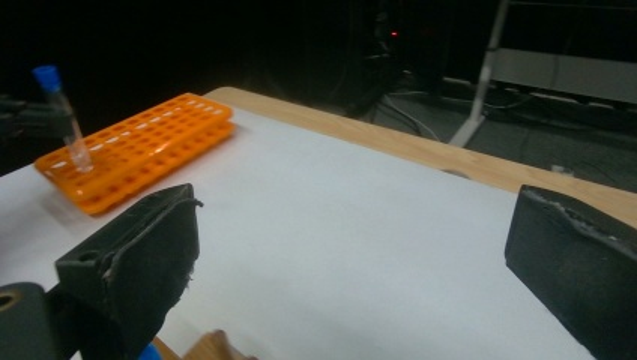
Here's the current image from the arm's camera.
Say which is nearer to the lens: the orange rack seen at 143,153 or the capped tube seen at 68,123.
The closer one is the capped tube.
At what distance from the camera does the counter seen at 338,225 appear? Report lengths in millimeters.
Its depth is about 365 millimeters.
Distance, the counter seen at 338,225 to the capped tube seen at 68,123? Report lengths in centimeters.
roughly 29.6 centimeters
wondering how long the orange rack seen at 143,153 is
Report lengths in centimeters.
Estimated 23.4 centimeters.
